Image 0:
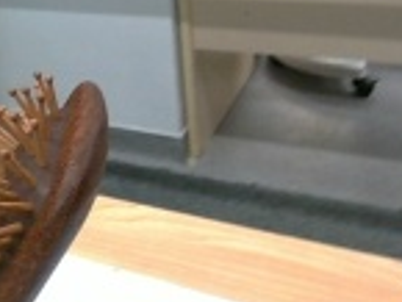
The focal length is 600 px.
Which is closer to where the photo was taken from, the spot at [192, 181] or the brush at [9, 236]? the brush at [9, 236]
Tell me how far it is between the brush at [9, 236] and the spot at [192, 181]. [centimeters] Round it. 145 cm
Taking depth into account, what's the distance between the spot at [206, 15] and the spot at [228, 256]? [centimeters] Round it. 106 cm
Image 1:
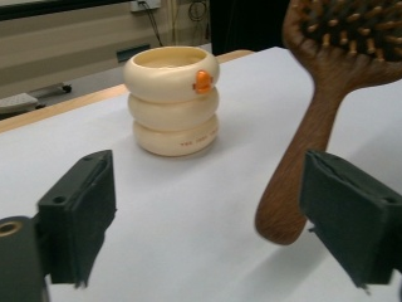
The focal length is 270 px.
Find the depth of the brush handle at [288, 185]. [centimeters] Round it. 16 cm
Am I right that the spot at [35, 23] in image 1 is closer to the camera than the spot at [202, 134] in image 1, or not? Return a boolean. false
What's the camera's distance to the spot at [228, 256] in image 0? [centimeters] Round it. 46 cm
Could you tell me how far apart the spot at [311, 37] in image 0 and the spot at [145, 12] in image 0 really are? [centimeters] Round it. 39 cm
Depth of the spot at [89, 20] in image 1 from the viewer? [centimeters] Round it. 129 cm
